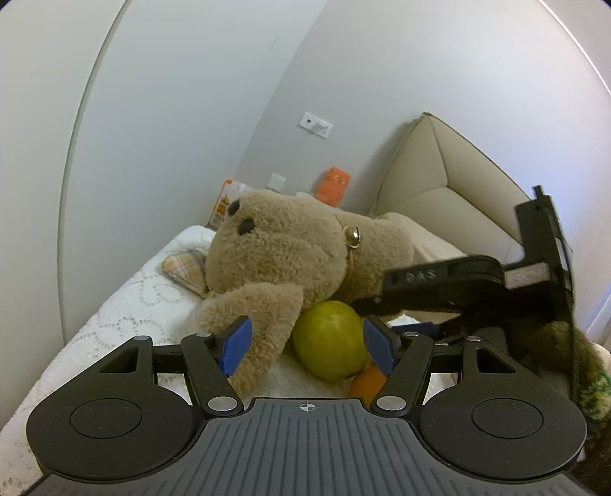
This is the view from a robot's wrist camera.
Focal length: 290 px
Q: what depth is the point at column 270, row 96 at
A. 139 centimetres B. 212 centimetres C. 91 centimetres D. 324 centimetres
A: A
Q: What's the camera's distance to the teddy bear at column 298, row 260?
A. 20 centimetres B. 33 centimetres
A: A
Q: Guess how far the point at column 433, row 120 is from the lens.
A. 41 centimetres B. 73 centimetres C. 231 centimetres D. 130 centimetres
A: D
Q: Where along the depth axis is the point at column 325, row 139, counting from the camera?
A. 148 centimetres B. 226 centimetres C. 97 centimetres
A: A
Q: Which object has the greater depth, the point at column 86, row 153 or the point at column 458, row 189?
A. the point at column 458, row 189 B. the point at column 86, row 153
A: A
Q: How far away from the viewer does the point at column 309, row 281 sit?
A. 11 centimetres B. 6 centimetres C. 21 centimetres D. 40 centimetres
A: C
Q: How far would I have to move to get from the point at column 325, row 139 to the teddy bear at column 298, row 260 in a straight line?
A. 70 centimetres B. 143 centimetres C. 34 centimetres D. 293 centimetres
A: B
